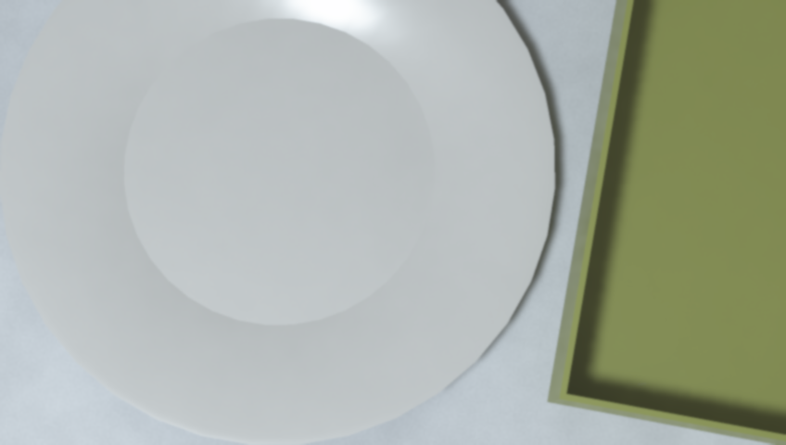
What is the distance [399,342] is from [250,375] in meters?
0.054

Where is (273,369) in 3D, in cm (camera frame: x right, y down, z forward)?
(-4.2, 5.2, 57.3)

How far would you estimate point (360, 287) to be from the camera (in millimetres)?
583

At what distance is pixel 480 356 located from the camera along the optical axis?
58.4 centimetres

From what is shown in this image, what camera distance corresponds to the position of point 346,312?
0.582 meters

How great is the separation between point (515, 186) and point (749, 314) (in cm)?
9.7

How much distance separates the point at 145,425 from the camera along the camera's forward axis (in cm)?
58.0

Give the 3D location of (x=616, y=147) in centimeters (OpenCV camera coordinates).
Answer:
(8.2, -2.7, 59.1)

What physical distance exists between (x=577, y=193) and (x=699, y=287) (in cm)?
5.6

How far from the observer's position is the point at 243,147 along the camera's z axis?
0.590 meters

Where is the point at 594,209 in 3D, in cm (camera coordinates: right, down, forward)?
(6.9, -0.5, 54.9)

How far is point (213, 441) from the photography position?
22.82 inches

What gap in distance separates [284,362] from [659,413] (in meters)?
0.134

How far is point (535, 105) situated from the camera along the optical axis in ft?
1.910

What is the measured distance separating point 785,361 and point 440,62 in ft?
0.543

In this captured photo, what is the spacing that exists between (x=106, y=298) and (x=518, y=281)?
0.148 metres

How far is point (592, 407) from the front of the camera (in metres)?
0.556

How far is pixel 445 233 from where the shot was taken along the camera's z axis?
583 mm
